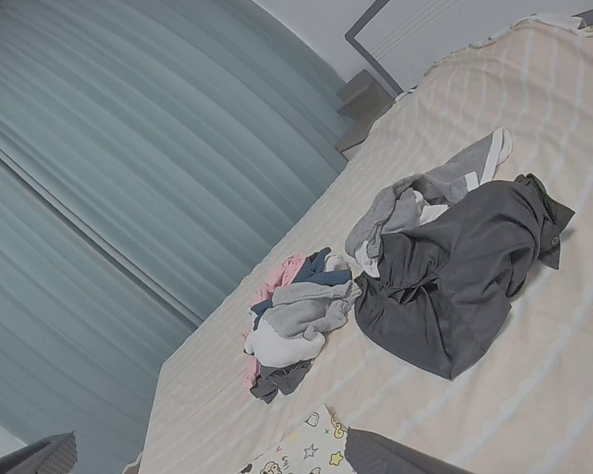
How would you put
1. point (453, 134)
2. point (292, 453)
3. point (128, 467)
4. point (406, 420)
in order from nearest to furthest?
point (406, 420)
point (292, 453)
point (453, 134)
point (128, 467)

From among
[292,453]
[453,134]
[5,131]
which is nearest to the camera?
[292,453]

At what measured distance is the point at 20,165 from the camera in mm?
1154

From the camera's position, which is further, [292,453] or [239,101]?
[239,101]

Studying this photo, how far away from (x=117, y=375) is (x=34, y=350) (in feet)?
1.872

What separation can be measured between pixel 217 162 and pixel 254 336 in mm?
1192

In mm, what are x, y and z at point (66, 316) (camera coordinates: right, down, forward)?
(-1308, 426, 1273)

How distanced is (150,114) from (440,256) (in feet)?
5.101

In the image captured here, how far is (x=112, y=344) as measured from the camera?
1.379 m

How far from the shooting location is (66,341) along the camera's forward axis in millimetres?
1272

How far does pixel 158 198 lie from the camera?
1452 mm

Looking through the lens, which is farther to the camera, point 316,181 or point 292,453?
point 316,181

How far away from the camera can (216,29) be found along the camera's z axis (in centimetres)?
154.8

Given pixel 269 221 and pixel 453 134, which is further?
pixel 269 221

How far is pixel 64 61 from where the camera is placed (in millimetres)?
1226

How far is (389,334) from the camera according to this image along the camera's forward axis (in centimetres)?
48.7

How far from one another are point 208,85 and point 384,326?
1569mm

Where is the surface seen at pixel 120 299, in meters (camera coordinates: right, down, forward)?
(-0.972, 0.331, 1.392)

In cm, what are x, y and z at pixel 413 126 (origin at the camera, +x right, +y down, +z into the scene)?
(43.1, -39.8, 105.3)

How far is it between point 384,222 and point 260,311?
357 mm

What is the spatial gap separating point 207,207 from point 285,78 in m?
0.909

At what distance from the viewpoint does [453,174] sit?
640 millimetres

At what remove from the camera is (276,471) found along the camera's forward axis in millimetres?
380
